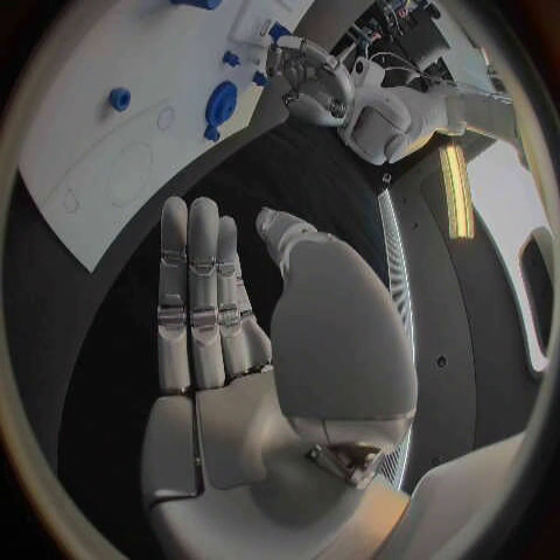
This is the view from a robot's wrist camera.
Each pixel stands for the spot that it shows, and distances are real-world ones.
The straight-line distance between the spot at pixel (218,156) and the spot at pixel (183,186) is 11.8 cm.
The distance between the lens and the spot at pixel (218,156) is 32.4 cm.
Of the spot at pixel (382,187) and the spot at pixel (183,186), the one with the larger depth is the spot at pixel (382,187).
